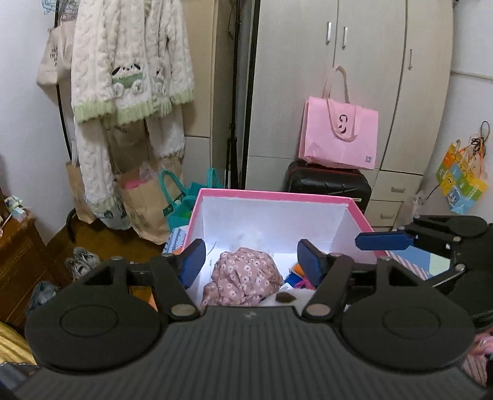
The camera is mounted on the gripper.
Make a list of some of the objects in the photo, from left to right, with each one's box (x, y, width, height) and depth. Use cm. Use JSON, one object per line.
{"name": "gray sneaker", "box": [64, 258, 28, 23], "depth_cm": 84.4}
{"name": "brown paper bag", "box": [66, 162, 30, 62], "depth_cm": 101.9}
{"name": "white knit cardigan", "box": [71, 0, 123, 126], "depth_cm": 56.1}
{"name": "gray sneaker", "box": [73, 247, 28, 22], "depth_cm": 91.6}
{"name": "brown paper bag", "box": [117, 157, 66, 87], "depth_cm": 87.5}
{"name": "teal bag", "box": [160, 168, 63, 63], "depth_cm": 94.0}
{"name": "beige wardrobe", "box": [182, 0, 52, 184], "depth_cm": 105.4}
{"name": "pink white box", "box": [184, 189, 199, 116], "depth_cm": 30.7}
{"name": "beige wardrobe", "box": [242, 0, 211, 227], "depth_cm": 73.1}
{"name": "black suitcase", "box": [285, 159, 86, 54], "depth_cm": 86.7}
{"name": "pink tote bag", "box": [299, 66, 79, 104], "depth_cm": 83.6}

